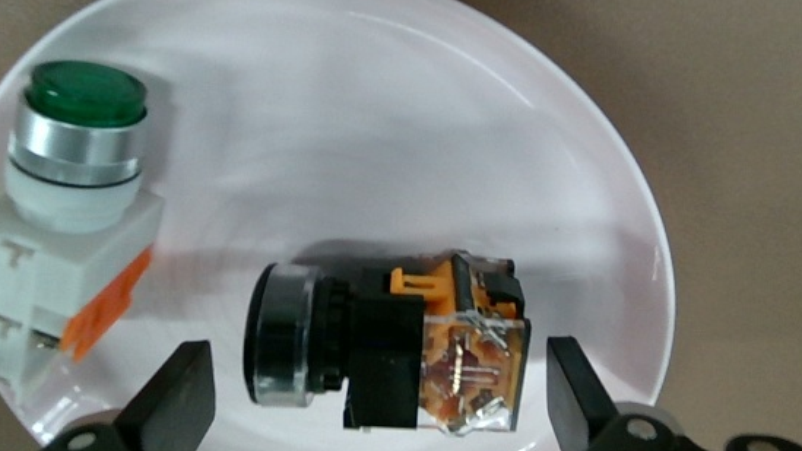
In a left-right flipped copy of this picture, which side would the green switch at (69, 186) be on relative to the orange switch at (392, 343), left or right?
right
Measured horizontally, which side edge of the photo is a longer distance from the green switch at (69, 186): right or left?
right
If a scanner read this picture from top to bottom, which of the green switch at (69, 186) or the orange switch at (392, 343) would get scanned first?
the green switch
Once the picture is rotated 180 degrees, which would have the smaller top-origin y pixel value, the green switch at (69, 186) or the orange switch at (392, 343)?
the orange switch
